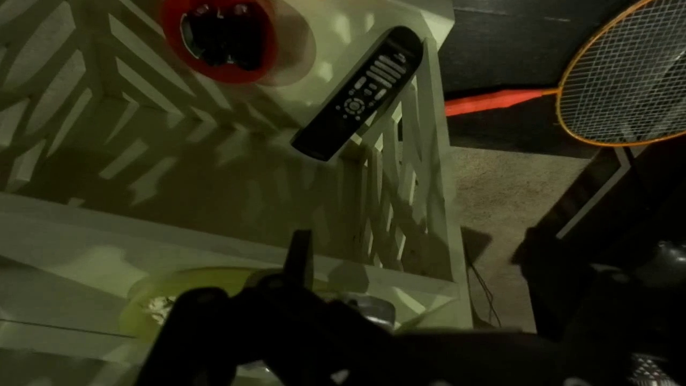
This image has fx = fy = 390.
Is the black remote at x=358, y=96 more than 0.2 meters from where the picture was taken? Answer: Yep.
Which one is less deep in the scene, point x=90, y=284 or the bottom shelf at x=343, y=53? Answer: That's point x=90, y=284.
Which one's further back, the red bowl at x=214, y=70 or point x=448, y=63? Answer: It's point x=448, y=63.
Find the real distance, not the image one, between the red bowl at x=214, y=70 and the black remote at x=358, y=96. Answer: Approximately 17.1 centimeters.
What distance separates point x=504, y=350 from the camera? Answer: Approximately 9.0 centimeters.
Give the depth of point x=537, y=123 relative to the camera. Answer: Estimated at 64.7 centimeters.
